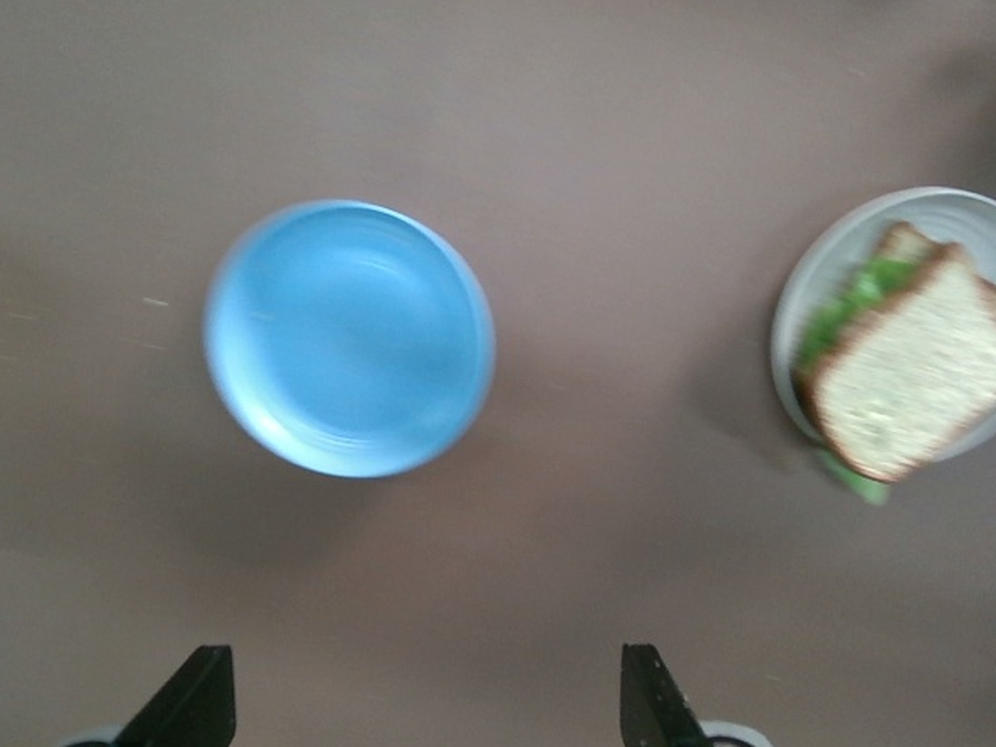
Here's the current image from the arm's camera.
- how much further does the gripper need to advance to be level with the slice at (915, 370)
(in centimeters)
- 29.5 centimeters
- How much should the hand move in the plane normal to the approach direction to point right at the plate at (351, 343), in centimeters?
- Left 7.9 centimeters, then up 8.3 centimeters
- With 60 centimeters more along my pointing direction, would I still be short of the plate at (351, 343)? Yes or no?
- No
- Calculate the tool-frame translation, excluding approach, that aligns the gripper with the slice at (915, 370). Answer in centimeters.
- Right 31.8 centimeters, then up 6.5 centimeters
